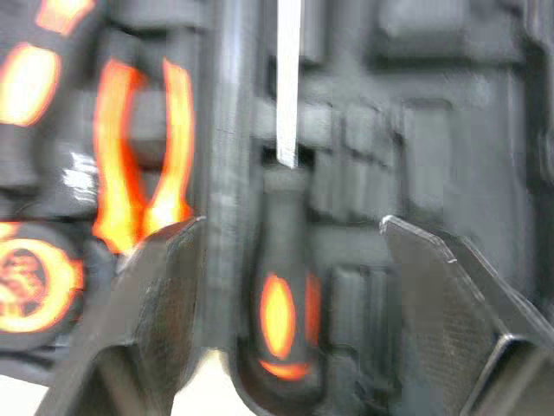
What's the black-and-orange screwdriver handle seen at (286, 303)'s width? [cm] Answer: roughly 2.4 cm
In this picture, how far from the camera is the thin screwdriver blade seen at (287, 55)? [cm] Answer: Looks like 14.9 cm.
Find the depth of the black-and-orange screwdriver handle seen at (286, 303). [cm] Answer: About 14.3 cm from the camera.
